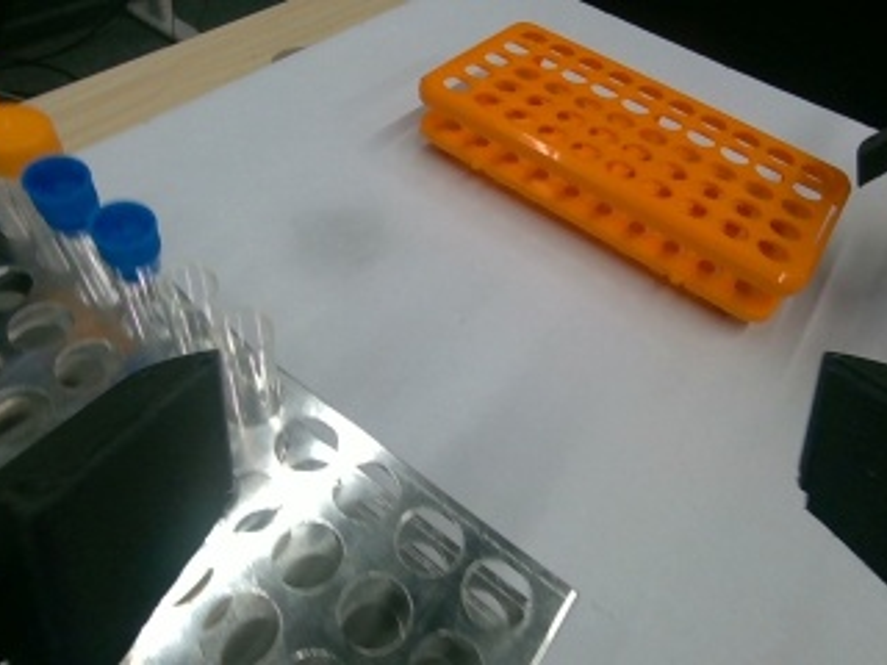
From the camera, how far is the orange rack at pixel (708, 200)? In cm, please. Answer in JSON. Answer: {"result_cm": 32.2}
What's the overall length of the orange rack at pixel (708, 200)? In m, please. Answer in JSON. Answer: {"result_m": 0.239}
